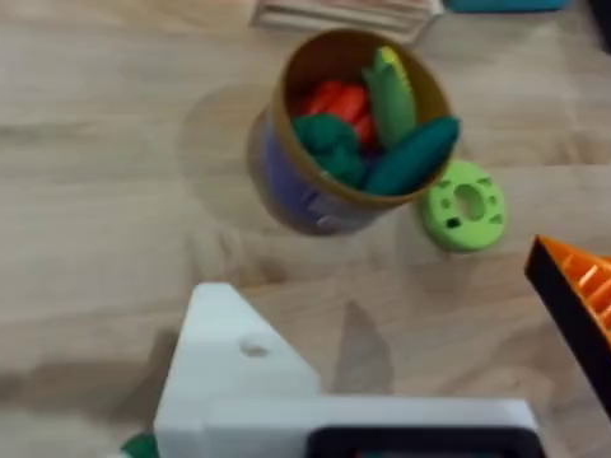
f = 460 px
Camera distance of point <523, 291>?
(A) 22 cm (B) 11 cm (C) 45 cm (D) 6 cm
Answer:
C
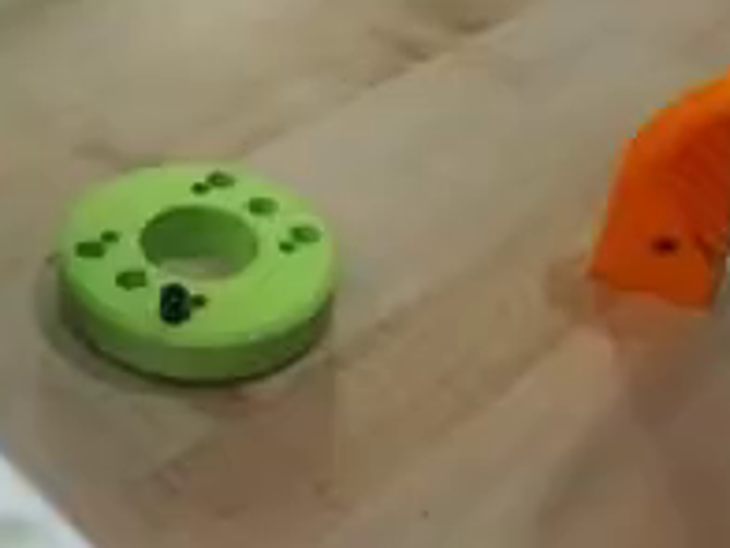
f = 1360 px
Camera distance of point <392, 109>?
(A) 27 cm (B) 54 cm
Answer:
B
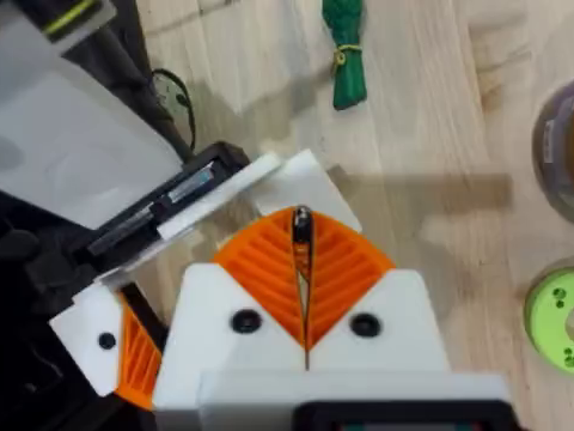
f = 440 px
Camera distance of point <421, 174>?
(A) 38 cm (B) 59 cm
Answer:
A
